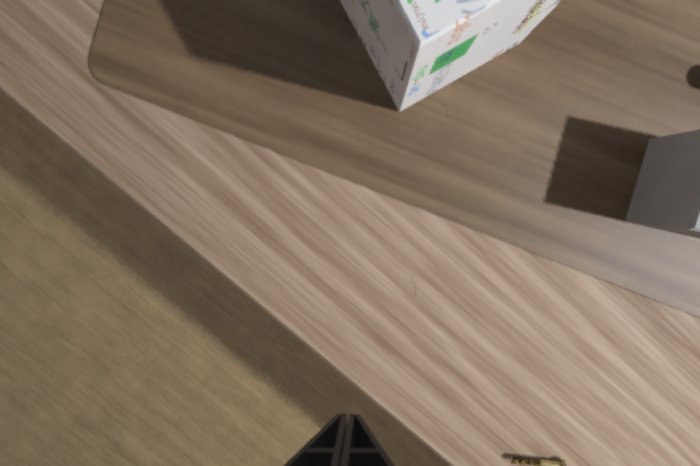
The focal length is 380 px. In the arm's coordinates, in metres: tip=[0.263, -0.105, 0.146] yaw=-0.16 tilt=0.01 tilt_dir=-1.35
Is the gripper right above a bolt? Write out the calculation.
Bolt: at (537, 461)
Where the gripper would land: (356, 360)
Gap right in the picture ≈ 0.085 m
Gap up in the picture ≈ -0.049 m
Picture right, in the arm's axes = (cos(yaw), sin(yaw)) = (cos(-0.16), sin(-0.16)) = (0.987, -0.159)
Picture up, in the arm's axes = (-sin(yaw), cos(yaw)) = (0.159, 0.987)
Move = gap right · picture right + gap up · picture up = 0.085 · (0.987, -0.159) + (-0.049) · (0.159, 0.987) = (0.076, -0.062) m
Target = tip + move = (0.263, -0.105) + (0.076, -0.062) = (0.339, -0.167) m
Length of the move = √(0.076² + (-0.062)²) = 0.098 m
Lined up (within 0.02 m)? 0.098 ≥ 0.02, so no
